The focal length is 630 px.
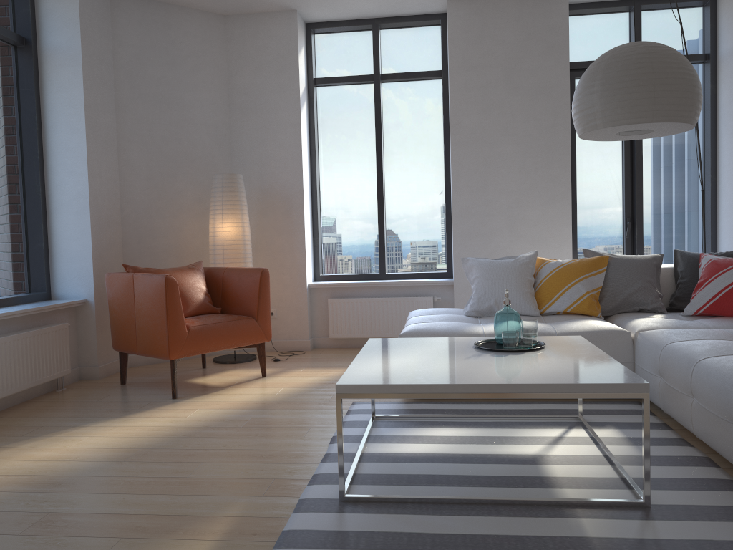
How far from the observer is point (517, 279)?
14.1 feet

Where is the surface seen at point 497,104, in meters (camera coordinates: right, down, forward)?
(1.11, -1.44, 5.39)

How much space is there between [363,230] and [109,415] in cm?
305

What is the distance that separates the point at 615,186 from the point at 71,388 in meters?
4.79

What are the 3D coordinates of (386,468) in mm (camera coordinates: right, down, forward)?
(85, 805, 2650)

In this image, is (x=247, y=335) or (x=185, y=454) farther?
(x=247, y=335)

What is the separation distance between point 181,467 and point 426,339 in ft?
4.34

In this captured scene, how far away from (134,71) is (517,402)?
3.92 m

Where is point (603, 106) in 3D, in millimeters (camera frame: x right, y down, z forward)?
(1113, -793, 2987)

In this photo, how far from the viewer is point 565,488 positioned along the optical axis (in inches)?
93.6

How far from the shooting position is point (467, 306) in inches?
174

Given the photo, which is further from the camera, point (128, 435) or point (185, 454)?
point (128, 435)

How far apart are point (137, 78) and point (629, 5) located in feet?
13.9

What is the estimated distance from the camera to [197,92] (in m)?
5.48

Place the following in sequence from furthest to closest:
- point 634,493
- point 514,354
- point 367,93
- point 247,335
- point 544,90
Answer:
point 367,93
point 544,90
point 247,335
point 514,354
point 634,493

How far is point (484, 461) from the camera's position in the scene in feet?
8.83

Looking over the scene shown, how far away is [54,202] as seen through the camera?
15.4 feet

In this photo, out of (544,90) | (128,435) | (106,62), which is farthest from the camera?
(544,90)

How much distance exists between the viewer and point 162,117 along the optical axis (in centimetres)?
529

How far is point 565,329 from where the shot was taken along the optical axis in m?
3.69

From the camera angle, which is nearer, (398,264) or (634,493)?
(634,493)

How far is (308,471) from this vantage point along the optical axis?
268cm

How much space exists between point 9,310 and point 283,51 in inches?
122
